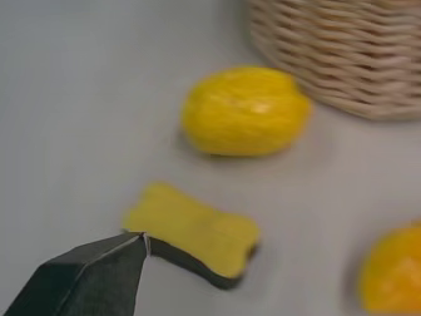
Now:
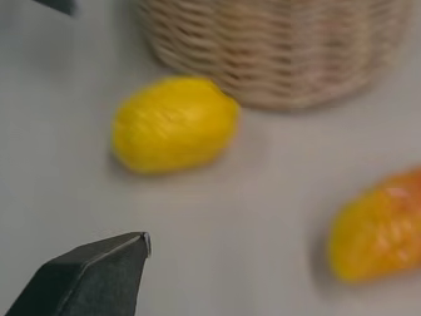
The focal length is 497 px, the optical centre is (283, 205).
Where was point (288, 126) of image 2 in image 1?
[361, 133]
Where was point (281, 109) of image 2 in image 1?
[357, 115]
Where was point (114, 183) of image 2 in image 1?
[178, 156]
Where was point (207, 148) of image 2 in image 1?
[268, 142]
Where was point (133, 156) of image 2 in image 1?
[195, 136]
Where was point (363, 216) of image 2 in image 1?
[404, 249]
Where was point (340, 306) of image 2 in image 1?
out of view
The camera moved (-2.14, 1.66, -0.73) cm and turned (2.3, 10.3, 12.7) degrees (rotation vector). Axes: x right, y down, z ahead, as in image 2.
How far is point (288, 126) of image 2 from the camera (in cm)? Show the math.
Same point in image 1: (361, 133)
Lens distortion: small
Corrected for the turn = (361, 133) rotated by (-2.3, -10.3, -12.7) degrees = (256, 148)
Shift in x = 256 - 288 = -32 px
Pixels from centre = 256 - 283 = -27 px
Depth = (focal length × move right - pixels from centre × move ahead) / shift = (497 × (-2.14) - (-27) × (-0.73)) / (-32) = (-1063.58 - 19.71) / (-32) = -1083.29 / (-32) = 33.9 cm
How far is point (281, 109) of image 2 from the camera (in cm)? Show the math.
Same point in image 1: (357, 115)
Lens distortion: small
Corrected for the turn = (357, 115) rotated by (-2.3, -10.3, -12.7) degrees = (249, 132)
Shift in x = 249 - 281 = -32 px
Pixels from centre = 249 - 283 = -34 px
Depth = (focal length × move right - pixels from centre × move ahead) / shift = (497 × (-2.14) - (-34) × (-0.73)) / (-32) = (-1063.58 - 24.82) / (-32) = -1088.4 / (-32) = 34.0 cm
